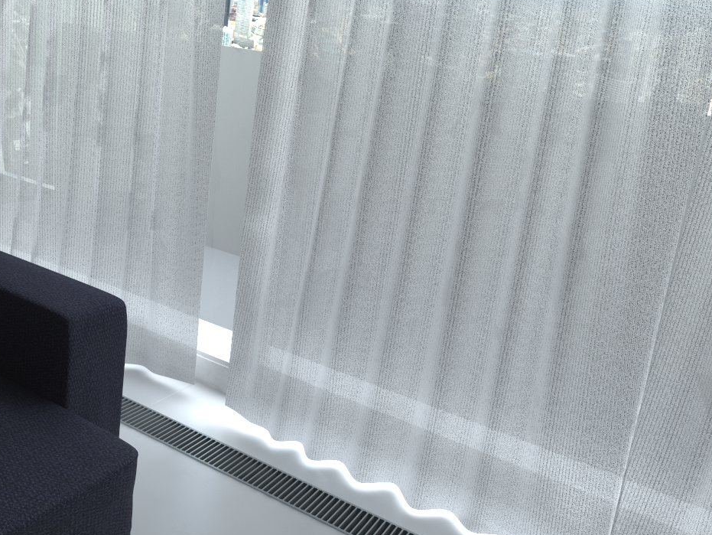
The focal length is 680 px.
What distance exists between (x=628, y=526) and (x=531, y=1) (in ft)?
3.97

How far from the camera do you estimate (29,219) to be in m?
2.50

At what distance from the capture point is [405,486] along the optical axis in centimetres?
186

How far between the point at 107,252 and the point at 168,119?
0.54 m

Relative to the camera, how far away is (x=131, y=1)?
2.08 meters

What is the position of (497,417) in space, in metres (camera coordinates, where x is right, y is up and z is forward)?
(0.34, -0.36, 1.68)

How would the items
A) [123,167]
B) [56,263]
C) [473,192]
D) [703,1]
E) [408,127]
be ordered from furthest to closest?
1. [56,263]
2. [123,167]
3. [408,127]
4. [473,192]
5. [703,1]

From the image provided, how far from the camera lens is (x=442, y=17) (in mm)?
1554

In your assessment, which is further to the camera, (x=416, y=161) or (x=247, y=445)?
(x=247, y=445)

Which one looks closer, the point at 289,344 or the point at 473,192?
the point at 473,192

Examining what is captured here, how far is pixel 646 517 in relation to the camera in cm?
158

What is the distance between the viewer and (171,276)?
2.20 meters

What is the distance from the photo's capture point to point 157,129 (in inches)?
80.8

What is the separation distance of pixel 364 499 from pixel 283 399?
1.15 feet

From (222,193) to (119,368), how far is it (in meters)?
0.72

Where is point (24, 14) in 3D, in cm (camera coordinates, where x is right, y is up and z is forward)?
(-117, 89, 231)

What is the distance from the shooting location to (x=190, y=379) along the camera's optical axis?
2236 millimetres

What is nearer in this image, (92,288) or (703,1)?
(703,1)

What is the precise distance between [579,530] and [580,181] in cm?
83

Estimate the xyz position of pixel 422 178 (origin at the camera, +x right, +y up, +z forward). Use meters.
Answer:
(0.16, 0.22, 1.65)

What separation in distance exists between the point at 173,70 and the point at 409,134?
816mm

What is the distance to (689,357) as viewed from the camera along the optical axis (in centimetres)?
148

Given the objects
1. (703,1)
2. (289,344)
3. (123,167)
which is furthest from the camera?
(123,167)
